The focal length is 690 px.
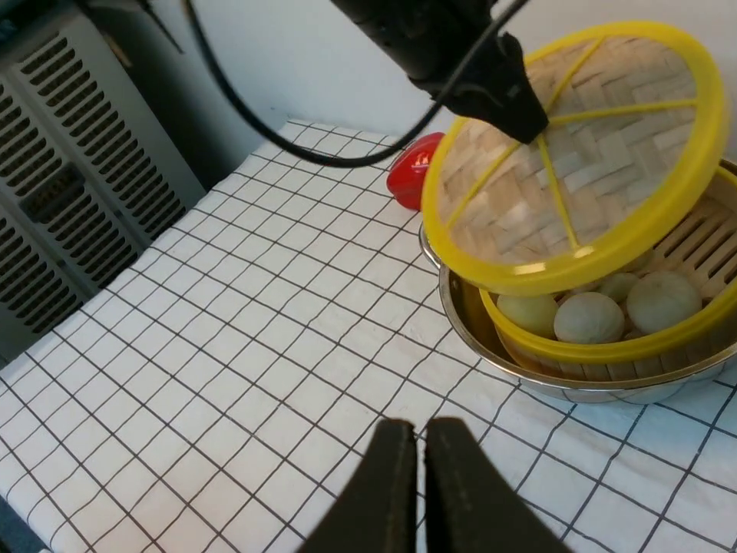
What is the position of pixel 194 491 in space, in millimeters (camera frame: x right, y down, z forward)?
(-156, 193, 632)

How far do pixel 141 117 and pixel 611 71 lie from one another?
88.9 cm

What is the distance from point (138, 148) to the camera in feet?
3.806

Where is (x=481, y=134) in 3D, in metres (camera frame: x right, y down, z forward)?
(0.081, -0.101, 0.494)

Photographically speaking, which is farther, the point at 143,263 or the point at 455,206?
the point at 143,263

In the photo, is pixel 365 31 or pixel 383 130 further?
pixel 383 130

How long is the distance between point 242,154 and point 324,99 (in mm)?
317

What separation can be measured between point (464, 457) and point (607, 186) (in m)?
0.351

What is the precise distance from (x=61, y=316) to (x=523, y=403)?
0.818 meters

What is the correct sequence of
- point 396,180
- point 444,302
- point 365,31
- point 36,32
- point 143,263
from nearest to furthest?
point 36,32
point 365,31
point 444,302
point 396,180
point 143,263

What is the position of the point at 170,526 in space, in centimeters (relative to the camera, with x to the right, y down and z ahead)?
(-17.3, 21.8, 61.3)

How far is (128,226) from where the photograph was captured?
1.171 m

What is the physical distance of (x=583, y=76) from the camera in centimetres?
46.2

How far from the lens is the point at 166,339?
80.6cm

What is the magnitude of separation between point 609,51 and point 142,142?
88.4 centimetres

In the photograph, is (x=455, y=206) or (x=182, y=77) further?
(x=182, y=77)

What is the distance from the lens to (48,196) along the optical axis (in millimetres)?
1060

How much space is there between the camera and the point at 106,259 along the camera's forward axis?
3.782 ft

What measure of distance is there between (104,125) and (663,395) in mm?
926

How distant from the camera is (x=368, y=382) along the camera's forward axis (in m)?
0.646

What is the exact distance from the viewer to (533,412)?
1.825 feet

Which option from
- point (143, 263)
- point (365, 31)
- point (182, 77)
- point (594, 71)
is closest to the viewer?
point (365, 31)

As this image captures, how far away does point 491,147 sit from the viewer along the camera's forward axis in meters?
0.485
